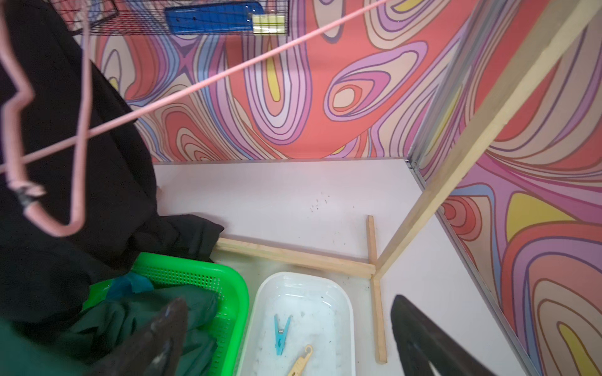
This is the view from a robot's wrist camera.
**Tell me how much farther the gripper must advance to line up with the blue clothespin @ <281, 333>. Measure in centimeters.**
Close to 17 cm.

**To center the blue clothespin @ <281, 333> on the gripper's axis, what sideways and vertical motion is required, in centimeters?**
Move 2 cm to the left and 30 cm down.

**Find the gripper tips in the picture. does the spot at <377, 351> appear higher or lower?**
In the picture, the spot at <377, 351> appears lower than the gripper tips.

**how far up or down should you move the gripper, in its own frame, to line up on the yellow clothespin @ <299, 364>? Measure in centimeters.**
Move the gripper 30 cm down.

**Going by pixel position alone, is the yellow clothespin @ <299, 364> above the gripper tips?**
No.

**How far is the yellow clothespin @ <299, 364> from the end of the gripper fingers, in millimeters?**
About 322 mm straight-line.

